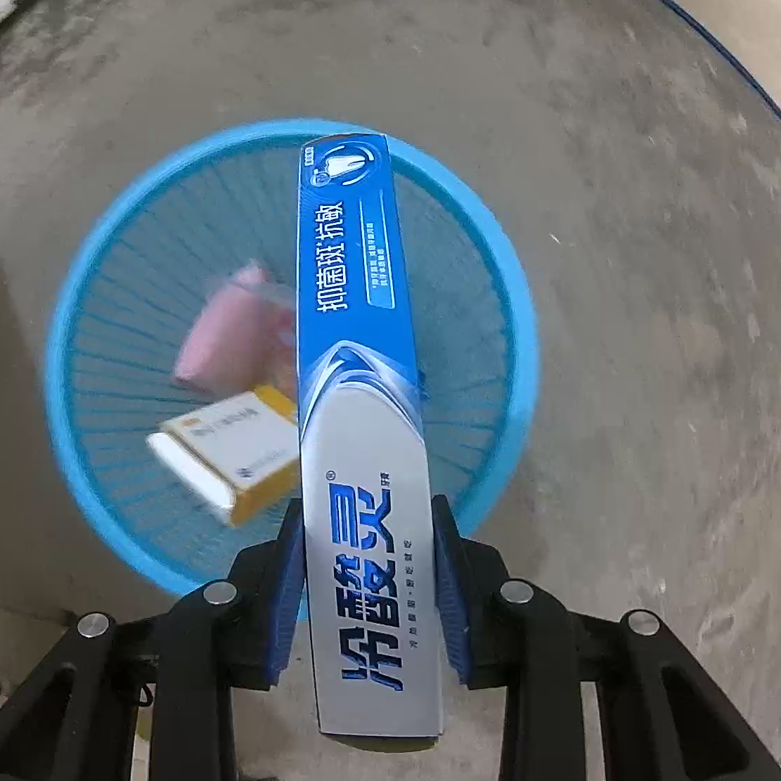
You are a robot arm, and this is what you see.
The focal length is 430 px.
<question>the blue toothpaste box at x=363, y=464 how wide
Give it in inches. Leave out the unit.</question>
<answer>1.2</answer>
